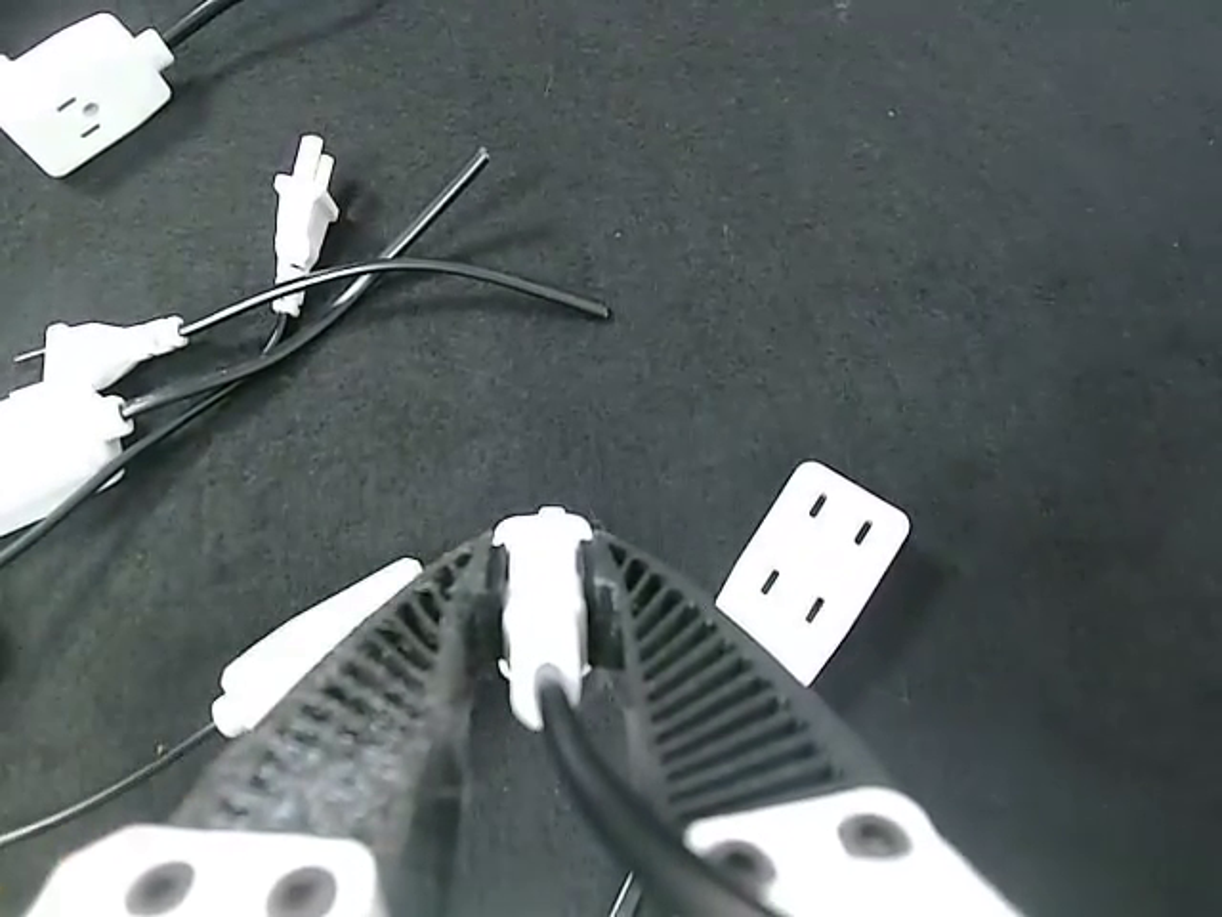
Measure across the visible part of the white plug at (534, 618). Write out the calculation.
Physical span ≈ 1.2 cm
Endpoints: (503, 618), (587, 618)
Span in the image = 587 - 503 = 84 px
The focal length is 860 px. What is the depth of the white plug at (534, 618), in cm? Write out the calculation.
Distance from the camera = focal length · physical span / span in the image = 860 · 1.2 / 84 = 12.3 cm
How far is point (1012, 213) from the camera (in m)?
0.249
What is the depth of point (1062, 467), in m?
0.221
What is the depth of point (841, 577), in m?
0.196
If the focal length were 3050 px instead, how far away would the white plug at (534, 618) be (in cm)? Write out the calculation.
Distance from the camera = focal length · physical span / span in the image = 3050 · 1.2 / 84 = 43.6 cm
